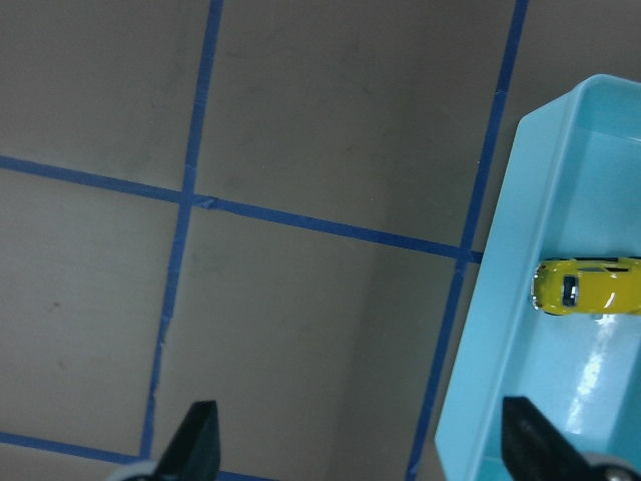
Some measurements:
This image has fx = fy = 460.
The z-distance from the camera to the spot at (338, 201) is 0.390 meters.
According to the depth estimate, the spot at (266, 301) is 0.401 meters from the camera.
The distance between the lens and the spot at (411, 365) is 0.411 meters.
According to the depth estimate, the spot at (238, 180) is 0.386 meters from the camera.
